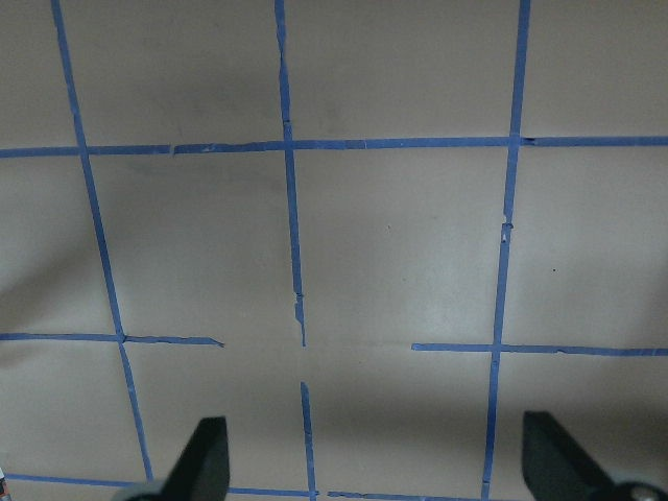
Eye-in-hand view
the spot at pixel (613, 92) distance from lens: 48.5 centimetres
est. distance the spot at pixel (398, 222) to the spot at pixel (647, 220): 26.9 centimetres
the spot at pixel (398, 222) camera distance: 54.7 centimetres
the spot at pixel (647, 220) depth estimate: 52.2 centimetres
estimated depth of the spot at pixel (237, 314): 60.3 centimetres
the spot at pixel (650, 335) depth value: 56.3 centimetres
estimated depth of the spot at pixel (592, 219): 52.7 centimetres
